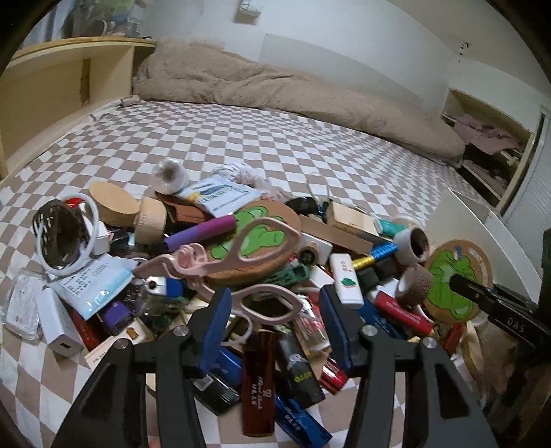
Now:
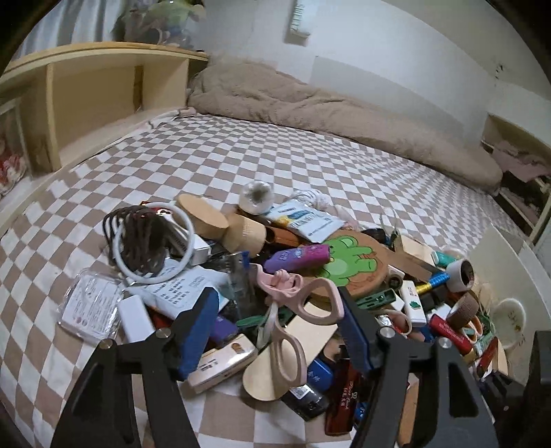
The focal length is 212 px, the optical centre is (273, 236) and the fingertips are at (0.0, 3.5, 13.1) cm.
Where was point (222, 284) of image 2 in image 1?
[123, 270]
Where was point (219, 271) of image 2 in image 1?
[124, 258]
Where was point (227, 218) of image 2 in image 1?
[138, 202]
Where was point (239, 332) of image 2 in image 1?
[131, 316]
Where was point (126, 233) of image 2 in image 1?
[46, 229]
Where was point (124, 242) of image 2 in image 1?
[44, 238]
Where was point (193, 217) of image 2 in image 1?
[100, 205]
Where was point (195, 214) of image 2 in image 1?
[101, 202]
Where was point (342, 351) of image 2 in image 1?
[247, 341]
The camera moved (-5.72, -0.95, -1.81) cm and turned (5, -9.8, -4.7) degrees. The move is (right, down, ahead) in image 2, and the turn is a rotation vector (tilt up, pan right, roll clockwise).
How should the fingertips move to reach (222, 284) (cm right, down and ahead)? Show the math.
Match in image 1: (123, 270)
Lens distortion: too large to triangulate
Estimated depth ≈ 17.1 cm
Right of the camera ≈ -4.3 cm
Down from the camera ≈ 4.0 cm
Offset = (right, down, depth) − fingertips = (-4.3, 4.0, 17.1) − (0.0, 3.5, 13.1) = (-4.3, 0.5, 4.0) cm
Is that point where the fingertips would close? no
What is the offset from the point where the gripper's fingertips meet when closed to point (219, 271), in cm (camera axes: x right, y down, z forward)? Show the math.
Match in image 1: (124, 258)
Lens distortion: too large to triangulate
Estimated depth ≈ 18.6 cm
Right of the camera ≈ -4.9 cm
Down from the camera ≈ 3.2 cm
Offset = (right, down, depth) − fingertips = (-4.9, 3.2, 18.6) − (0.0, 3.5, 13.1) = (-4.9, -0.3, 5.5) cm
Is that point where the fingertips would close? no
